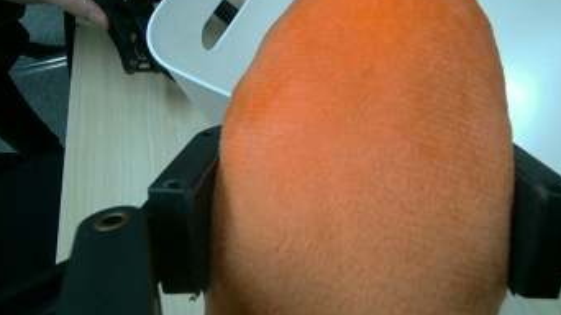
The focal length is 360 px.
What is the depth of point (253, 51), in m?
0.306
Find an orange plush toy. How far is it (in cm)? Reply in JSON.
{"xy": [363, 199], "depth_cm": 6.3}
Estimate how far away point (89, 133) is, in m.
0.338
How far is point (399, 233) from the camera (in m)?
0.062
